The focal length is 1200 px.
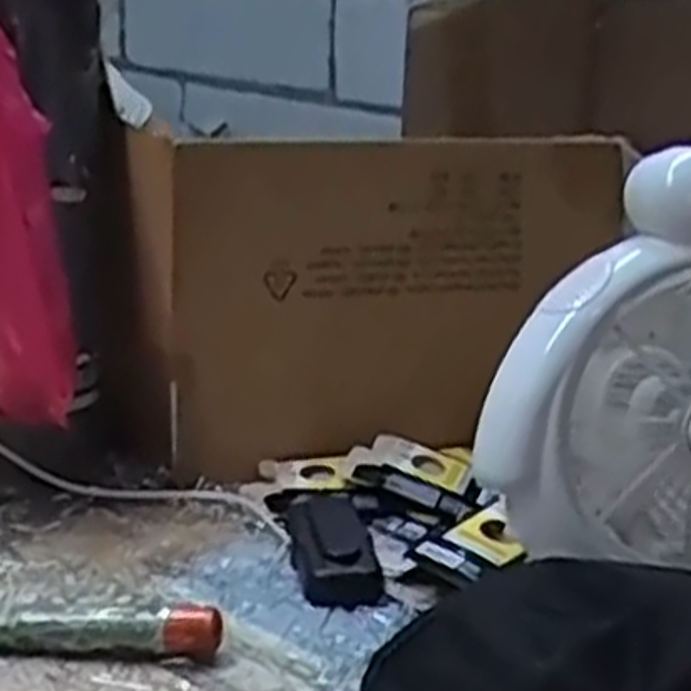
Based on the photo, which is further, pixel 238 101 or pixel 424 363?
pixel 238 101

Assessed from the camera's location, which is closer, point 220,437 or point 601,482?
point 601,482

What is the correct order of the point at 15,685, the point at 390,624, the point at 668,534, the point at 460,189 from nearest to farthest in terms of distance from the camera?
the point at 15,685, the point at 390,624, the point at 668,534, the point at 460,189

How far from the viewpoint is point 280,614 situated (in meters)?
0.726

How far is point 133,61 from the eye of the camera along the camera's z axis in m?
2.712

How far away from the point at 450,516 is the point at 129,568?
22.3 cm

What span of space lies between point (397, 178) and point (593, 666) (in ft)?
1.360

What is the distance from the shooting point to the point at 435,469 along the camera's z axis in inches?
34.50

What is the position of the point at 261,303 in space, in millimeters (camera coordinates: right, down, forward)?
(-61, -30, 876)

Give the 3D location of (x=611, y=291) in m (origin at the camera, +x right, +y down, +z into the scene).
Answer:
(0.156, -0.031, 0.702)

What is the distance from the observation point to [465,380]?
95.6cm

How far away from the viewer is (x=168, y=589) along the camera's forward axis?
0.734 m

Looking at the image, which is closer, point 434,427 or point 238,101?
point 434,427

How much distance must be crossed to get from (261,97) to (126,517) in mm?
1630

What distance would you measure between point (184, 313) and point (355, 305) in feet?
0.420

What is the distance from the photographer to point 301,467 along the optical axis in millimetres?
885

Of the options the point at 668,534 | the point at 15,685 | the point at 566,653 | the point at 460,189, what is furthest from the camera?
the point at 460,189

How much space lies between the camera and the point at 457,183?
0.885m

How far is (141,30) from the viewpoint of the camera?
2704 millimetres

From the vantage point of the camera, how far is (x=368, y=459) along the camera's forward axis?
880 mm

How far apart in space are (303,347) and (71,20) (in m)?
0.281

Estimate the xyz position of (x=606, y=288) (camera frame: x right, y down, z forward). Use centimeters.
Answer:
(15.2, -3.3, 70.0)

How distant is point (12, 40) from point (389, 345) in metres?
0.347
